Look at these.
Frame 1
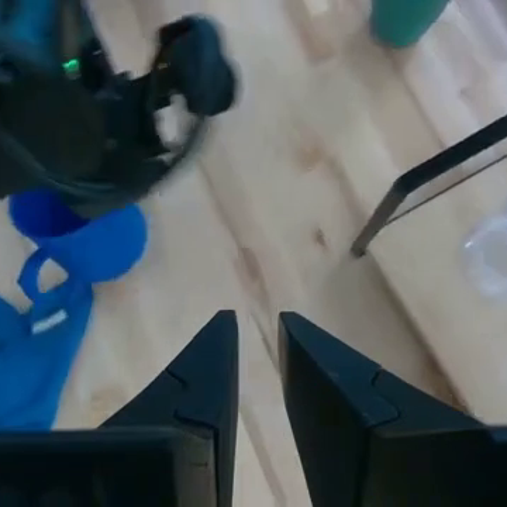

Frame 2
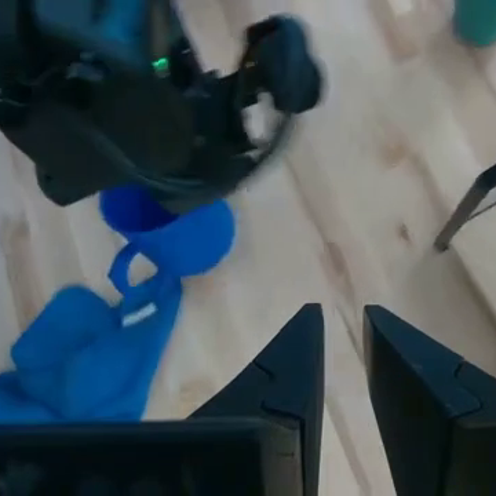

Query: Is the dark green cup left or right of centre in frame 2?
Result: right
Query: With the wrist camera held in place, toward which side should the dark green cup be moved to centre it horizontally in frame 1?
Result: left
